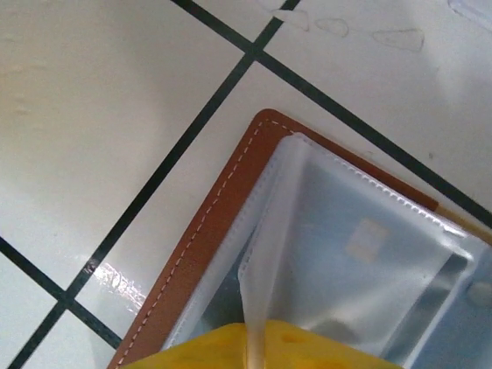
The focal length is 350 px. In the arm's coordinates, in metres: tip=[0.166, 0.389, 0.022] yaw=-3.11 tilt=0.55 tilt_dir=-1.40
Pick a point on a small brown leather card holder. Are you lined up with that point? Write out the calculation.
Small brown leather card holder: pixel (198, 245)
Where the gripper would land: (257, 329)
Offset right in the picture ≈ -0.017 m
Offset up in the picture ≈ 0.027 m
Picture right, in the arm's axes = (cos(yaw), sin(yaw)) = (cos(-3.11), sin(-3.11)) = (-1.000, -0.032)
Picture up, in the arm's axes = (-sin(yaw), cos(yaw)) = (0.032, -1.000)
Move = offset right × picture right + offset up × picture up = -0.017 × (-1.000, -0.032) + 0.027 × (0.032, -1.000) = (0.018, -0.026) m
Goal = tip + move = (0.166, 0.389) + (0.018, -0.026) = (0.184, 0.363) m
Length of the move = √(0.018² + (-0.026)²) = 0.032 m
Lined up (within 0.02 m)? 0.032 ≥ 0.02, so no
